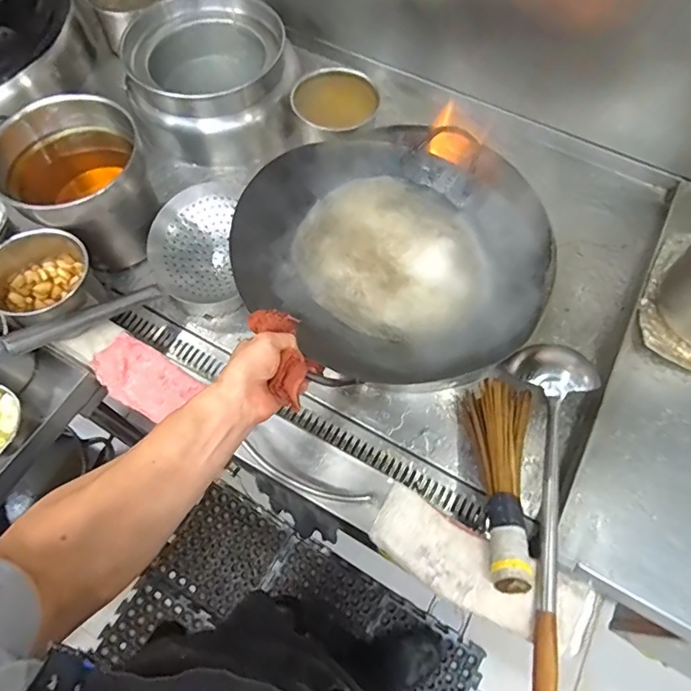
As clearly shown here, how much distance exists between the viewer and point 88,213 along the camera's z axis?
778mm

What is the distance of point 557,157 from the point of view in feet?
3.392

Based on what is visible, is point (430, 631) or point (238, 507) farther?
point (238, 507)

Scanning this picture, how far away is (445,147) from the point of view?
2.745ft

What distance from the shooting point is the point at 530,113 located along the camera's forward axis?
1161 mm

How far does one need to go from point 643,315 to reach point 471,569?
20.61 inches

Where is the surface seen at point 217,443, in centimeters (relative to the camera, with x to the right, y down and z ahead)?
(-12.1, 9.2, 46.9)

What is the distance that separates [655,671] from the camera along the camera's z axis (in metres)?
1.310

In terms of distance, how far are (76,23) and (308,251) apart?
0.943 metres

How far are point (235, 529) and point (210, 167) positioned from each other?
3.191ft

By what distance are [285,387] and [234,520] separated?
3.472 feet

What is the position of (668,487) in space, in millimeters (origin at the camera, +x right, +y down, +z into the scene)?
(468, 205, 720)

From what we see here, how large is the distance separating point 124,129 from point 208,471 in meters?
0.669

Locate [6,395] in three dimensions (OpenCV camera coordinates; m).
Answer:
(-0.496, 0.073, 0.728)

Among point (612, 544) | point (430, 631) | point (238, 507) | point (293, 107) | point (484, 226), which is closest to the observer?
point (612, 544)

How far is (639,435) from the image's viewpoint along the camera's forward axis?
0.756m

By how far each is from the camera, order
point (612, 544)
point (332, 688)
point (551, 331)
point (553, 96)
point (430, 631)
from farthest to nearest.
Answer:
point (430, 631)
point (553, 96)
point (551, 331)
point (612, 544)
point (332, 688)

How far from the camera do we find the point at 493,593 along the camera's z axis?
0.628m

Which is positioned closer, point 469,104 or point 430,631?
point 469,104

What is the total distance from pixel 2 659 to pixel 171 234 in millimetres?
776

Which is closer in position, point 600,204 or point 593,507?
point 593,507

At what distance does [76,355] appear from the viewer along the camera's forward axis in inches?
31.47

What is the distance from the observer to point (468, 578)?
2.090 ft
